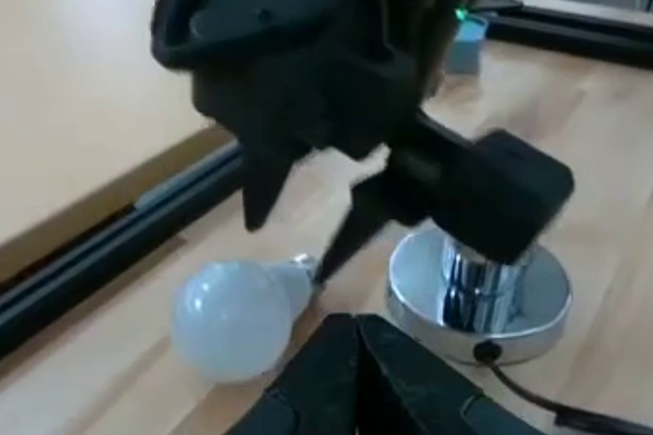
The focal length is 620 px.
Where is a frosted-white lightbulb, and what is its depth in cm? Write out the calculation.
Position in the image: (243, 302)
Edge pixels: (173, 325), (297, 317)
Apparent size = √((297 - 173)² + (325 - 317)²) = 124 px
True size ≈ 5.7 cm
Depth = focal length × true size / apparent size = 620 × 5.7 / 124 = 28.5 cm
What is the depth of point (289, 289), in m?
0.306
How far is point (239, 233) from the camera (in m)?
0.401
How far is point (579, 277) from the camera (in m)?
0.358
